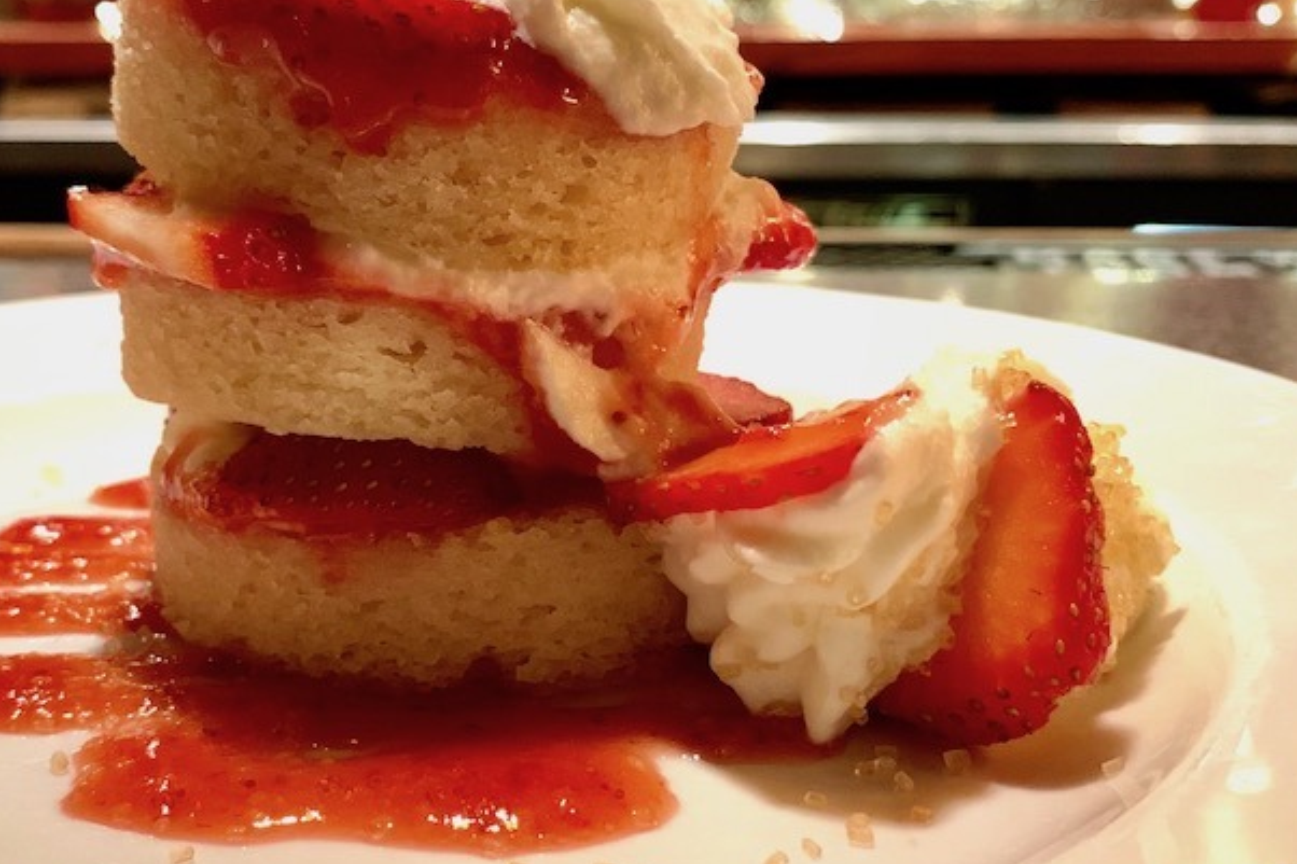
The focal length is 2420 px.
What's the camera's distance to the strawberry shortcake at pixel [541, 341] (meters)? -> 0.232 m
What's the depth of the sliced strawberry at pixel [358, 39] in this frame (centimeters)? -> 22.5 cm
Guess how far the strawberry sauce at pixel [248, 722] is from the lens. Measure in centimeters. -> 23.2 cm
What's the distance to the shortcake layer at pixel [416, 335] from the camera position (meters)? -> 0.236 m
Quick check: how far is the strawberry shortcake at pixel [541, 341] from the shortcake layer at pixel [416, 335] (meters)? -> 0.013 m
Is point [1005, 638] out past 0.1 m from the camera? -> yep
